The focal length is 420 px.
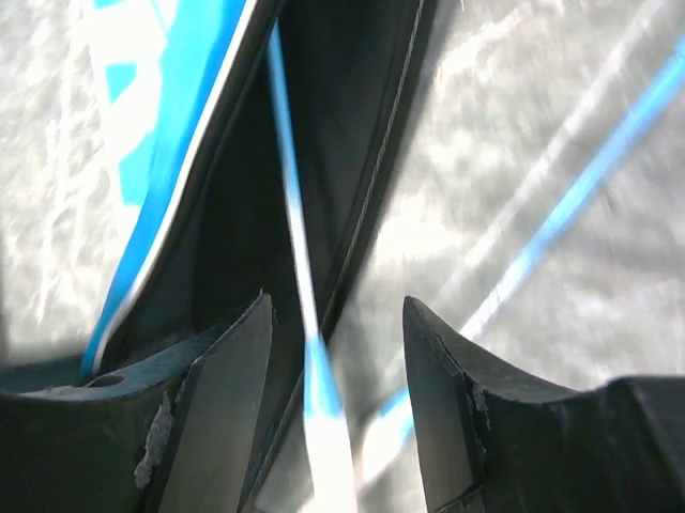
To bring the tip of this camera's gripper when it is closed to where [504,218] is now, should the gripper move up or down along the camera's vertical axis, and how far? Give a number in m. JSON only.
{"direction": "up", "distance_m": 0.037}

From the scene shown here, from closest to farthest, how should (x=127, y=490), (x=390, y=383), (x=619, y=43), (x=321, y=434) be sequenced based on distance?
(x=127, y=490), (x=619, y=43), (x=321, y=434), (x=390, y=383)

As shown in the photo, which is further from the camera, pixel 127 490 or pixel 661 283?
pixel 661 283

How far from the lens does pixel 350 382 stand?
27.7 cm

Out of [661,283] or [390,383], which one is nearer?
[661,283]

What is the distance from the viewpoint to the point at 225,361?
0.096m

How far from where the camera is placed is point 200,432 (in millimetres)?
82

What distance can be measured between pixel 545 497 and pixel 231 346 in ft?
0.245

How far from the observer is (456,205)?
22.0cm

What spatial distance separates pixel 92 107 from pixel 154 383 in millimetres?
283

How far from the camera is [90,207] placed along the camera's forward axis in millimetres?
313

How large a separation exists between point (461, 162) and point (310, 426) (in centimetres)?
16.7

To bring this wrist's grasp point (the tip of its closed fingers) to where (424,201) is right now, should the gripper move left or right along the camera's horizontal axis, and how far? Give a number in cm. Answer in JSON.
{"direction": "right", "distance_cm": 4.5}

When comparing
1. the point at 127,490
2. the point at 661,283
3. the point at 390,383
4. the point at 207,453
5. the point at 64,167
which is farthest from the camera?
the point at 64,167

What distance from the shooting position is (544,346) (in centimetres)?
22.5

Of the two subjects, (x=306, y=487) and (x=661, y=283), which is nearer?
(x=661, y=283)

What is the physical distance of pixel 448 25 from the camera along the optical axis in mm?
196

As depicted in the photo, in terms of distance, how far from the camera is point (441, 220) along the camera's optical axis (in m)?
0.225

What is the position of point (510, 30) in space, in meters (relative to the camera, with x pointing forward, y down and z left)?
(0.188, -0.101, -0.072)

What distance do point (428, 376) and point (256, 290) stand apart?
19.3 cm

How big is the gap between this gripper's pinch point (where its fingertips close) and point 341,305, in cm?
11.3

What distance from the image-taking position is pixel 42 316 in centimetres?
37.5

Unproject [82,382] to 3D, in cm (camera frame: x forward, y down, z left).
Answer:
(19.6, 6.0, 12.6)

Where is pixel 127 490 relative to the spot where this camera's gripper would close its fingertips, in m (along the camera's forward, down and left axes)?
(-0.088, 0.016, 0.027)

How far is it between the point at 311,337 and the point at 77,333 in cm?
25.6

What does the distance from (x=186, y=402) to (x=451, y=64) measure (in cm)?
18.9

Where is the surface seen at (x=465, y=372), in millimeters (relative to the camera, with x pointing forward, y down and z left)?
(81, 23, -22)
